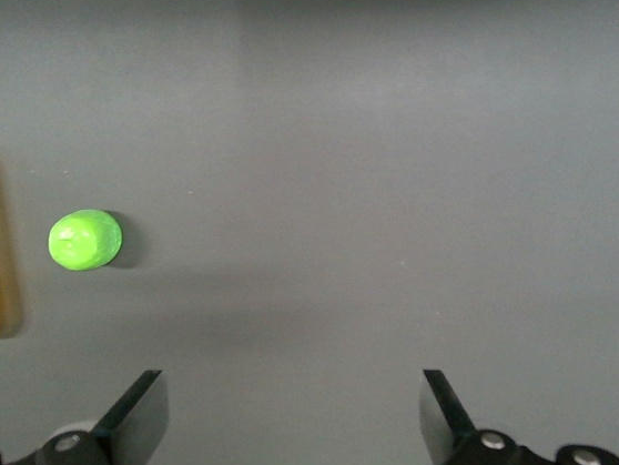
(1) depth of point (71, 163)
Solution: Maybe 0.557 m.
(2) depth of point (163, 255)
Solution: Maybe 0.578 m.
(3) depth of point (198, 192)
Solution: Maybe 0.560 m.
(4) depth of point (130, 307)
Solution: Maybe 0.595 m.
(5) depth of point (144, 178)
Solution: Maybe 0.558 m.
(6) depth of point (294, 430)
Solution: Maybe 0.626 m.
